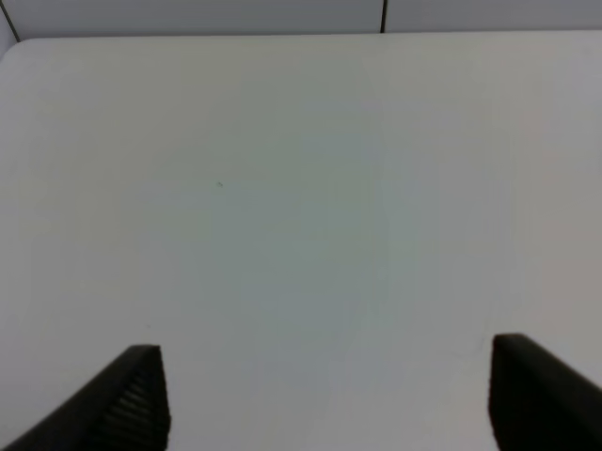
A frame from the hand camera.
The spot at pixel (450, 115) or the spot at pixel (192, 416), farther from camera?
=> spot at pixel (450, 115)
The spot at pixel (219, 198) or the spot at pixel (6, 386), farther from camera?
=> spot at pixel (219, 198)
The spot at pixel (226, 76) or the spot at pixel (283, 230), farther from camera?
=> spot at pixel (226, 76)
